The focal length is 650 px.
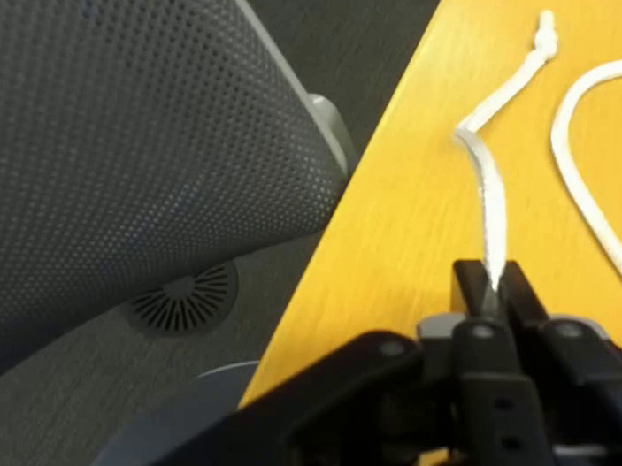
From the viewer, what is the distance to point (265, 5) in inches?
60.71

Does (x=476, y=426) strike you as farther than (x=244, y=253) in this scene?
No

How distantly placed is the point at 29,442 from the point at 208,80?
106.9cm

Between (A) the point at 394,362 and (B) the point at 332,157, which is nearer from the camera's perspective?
(A) the point at 394,362

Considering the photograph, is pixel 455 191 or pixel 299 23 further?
pixel 299 23

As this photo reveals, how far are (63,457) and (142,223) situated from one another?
994 mm

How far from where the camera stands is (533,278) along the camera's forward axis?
0.224 m

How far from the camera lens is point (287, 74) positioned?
20.3 centimetres

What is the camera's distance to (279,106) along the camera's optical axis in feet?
0.657

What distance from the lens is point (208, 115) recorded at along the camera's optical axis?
0.631 ft

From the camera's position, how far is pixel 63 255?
0.223m

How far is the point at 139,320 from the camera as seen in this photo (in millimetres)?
1183

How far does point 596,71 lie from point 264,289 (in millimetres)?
992

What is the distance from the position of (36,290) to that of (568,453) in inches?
7.64

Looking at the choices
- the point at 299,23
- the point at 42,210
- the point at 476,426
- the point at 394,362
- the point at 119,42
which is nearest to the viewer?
the point at 476,426

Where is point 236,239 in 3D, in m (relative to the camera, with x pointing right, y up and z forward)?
(-0.027, -0.002, 0.244)

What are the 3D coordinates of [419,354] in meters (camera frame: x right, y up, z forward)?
(0.021, -0.023, 0.121)

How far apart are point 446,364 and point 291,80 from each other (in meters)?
0.114

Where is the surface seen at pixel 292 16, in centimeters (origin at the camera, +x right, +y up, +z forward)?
(-4.2, 51.3, 153.2)

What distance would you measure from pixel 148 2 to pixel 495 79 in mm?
153

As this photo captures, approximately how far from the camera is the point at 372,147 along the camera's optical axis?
245mm

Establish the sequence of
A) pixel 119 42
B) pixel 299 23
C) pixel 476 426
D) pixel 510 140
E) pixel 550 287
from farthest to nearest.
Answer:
pixel 299 23 → pixel 510 140 → pixel 550 287 → pixel 119 42 → pixel 476 426

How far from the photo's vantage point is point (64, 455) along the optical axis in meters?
1.088
